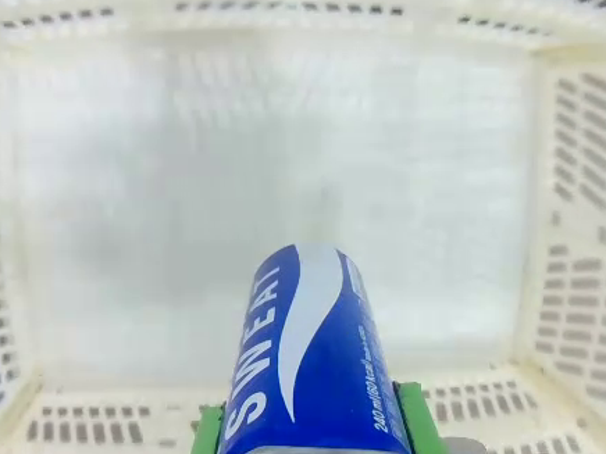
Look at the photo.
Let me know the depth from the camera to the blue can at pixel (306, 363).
12.2 cm

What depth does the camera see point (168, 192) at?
30.9 cm

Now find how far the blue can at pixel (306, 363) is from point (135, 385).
24.7 cm

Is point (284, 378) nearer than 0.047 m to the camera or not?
no

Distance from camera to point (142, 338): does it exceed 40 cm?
no

